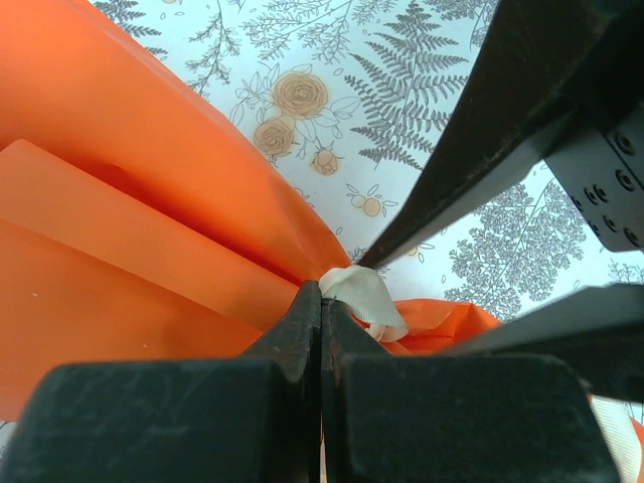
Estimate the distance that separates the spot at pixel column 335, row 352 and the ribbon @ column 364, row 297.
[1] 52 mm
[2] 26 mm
[1] 52 mm
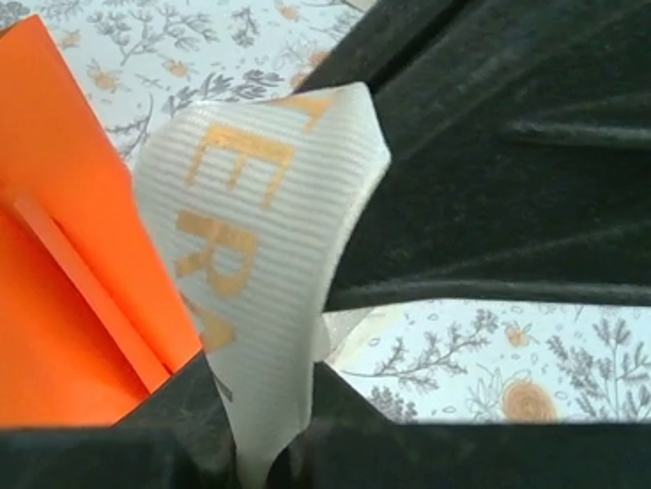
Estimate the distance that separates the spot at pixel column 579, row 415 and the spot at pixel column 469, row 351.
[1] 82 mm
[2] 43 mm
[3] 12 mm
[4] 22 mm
[1] 82 mm
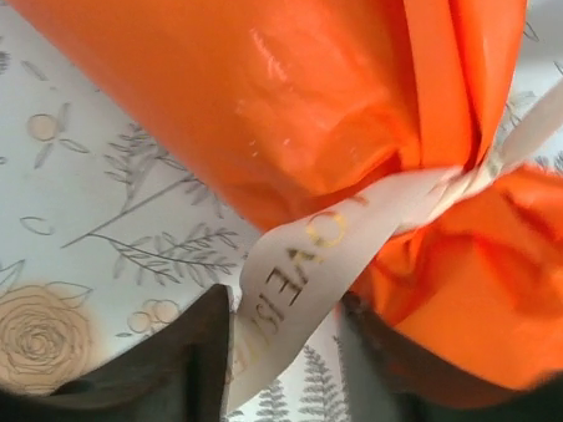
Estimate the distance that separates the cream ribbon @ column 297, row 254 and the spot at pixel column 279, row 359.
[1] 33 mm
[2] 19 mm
[1] 33 mm
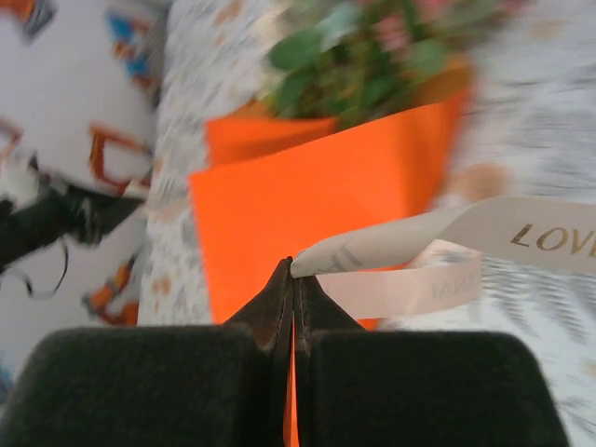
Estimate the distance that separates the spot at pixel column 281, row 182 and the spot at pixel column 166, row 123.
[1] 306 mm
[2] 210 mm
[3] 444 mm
[3] 444 mm
